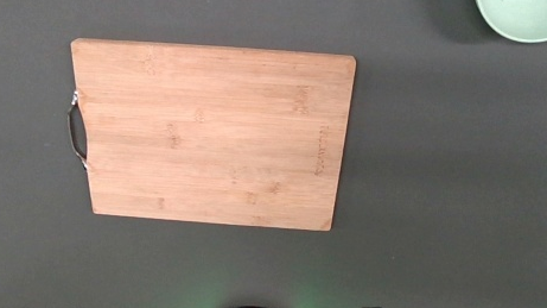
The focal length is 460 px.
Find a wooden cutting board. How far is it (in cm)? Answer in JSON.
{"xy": [209, 134], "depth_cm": 57.4}
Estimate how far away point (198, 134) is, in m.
0.575
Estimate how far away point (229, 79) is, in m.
0.541
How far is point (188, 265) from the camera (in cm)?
68.2
